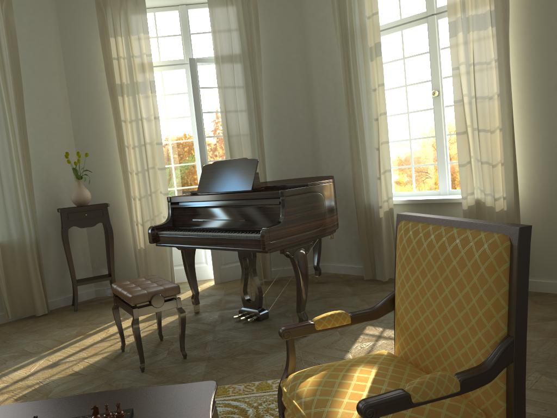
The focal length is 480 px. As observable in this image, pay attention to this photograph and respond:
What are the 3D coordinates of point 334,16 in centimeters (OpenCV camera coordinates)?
(59, -205, 514)

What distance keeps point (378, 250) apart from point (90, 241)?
3366mm

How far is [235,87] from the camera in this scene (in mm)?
5473

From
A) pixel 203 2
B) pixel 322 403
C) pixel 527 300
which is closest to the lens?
pixel 527 300

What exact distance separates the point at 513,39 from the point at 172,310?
4.04 m

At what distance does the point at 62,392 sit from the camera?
3190 mm

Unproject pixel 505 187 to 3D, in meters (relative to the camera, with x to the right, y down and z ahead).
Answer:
(1.97, -0.19, 4.18)

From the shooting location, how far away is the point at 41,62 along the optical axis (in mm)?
5389

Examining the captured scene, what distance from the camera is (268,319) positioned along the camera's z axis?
14.1ft

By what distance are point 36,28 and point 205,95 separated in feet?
6.46

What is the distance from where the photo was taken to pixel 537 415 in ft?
7.75

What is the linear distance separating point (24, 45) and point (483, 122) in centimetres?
480

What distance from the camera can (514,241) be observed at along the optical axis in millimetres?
1408

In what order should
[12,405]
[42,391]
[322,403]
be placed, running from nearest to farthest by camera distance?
[322,403]
[12,405]
[42,391]

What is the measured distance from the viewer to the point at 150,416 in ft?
5.65

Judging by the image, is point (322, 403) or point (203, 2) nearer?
point (322, 403)

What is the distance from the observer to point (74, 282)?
5.25 meters

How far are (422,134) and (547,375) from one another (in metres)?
2.98

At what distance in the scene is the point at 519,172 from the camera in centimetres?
427

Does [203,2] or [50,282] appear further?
[203,2]

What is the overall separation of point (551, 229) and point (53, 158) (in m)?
5.13

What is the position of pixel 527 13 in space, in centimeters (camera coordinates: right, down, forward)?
(209, -165, 406)
